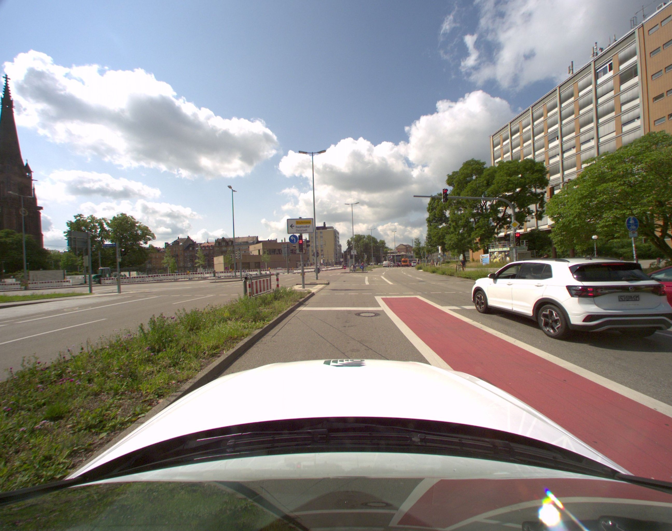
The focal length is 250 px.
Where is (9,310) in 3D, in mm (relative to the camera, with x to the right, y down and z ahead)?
(-13950, 1945, 10585)

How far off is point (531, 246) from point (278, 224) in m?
42.7

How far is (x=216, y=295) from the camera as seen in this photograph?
45.0 ft

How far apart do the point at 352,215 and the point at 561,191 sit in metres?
30.9

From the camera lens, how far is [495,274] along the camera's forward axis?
270 inches

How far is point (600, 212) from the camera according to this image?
16.3m

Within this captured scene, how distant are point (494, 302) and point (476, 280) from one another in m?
1.16

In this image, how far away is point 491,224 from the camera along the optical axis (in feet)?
140

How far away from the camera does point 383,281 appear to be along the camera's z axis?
2187 cm

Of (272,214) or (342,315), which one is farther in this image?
(272,214)

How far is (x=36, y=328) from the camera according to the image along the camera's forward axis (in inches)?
266

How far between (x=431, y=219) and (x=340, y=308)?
5035cm

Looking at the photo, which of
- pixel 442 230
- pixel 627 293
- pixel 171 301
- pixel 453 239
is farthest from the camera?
pixel 442 230

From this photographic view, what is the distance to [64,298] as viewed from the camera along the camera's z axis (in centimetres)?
1460

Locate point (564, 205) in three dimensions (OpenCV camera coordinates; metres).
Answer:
(15.16, -3.92, 17.06)

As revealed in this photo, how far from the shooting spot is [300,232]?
53.4 ft

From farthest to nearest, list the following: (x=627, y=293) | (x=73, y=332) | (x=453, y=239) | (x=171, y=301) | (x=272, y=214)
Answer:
(x=453, y=239)
(x=272, y=214)
(x=171, y=301)
(x=73, y=332)
(x=627, y=293)

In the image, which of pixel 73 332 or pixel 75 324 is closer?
pixel 73 332

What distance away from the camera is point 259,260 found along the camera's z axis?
61214 millimetres

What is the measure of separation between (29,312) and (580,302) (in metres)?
17.5

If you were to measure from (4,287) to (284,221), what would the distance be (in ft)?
172

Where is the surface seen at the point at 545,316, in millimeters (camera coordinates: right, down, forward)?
(4260, 1074, 5225)

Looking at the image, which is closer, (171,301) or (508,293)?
(508,293)
